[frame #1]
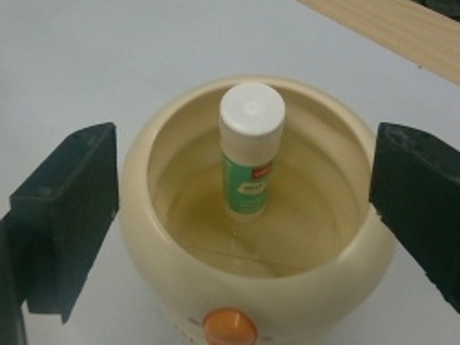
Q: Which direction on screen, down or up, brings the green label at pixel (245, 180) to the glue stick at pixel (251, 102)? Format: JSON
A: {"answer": "up"}
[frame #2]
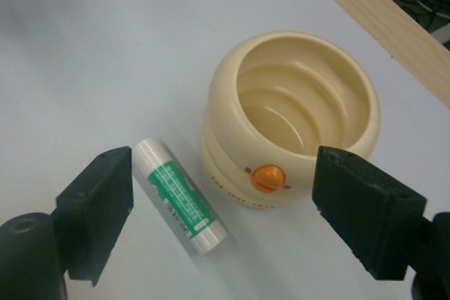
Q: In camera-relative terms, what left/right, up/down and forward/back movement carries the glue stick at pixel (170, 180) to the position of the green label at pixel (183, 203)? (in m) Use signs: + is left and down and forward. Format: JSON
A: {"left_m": -0.011, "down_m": 0.016, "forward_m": -0.005}
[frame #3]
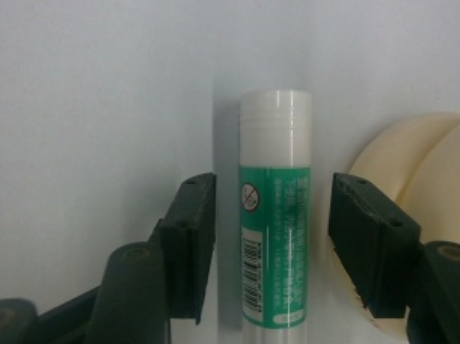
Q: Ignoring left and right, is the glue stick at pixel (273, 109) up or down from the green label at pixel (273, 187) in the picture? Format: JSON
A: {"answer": "up"}
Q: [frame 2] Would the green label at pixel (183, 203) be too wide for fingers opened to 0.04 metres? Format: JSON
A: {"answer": false}
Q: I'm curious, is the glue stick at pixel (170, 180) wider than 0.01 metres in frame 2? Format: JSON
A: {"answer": true}
